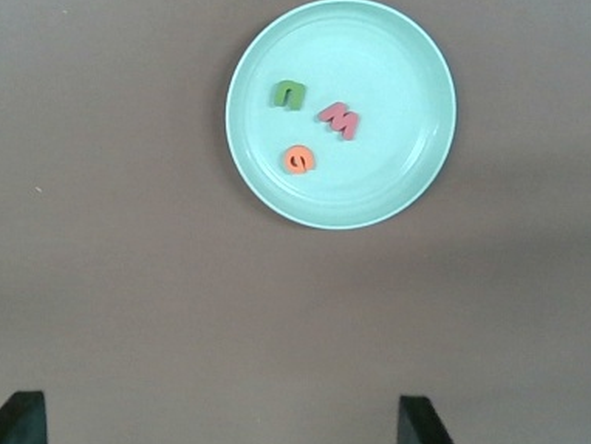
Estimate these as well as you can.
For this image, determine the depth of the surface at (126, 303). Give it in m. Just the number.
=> 0.573
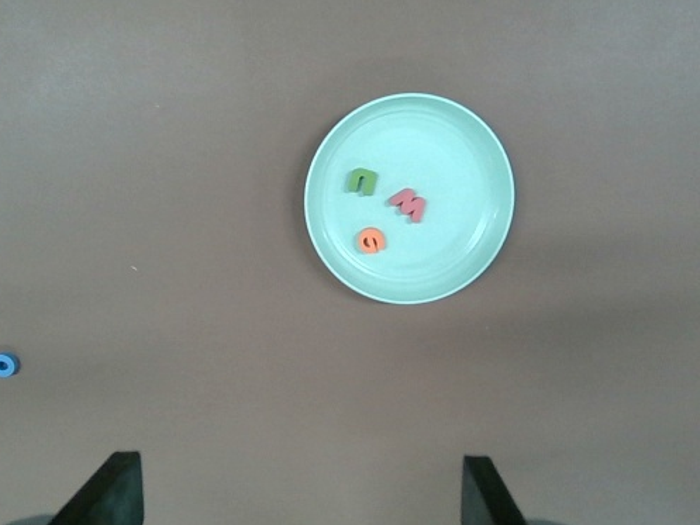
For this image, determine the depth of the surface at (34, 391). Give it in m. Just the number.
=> 0.569
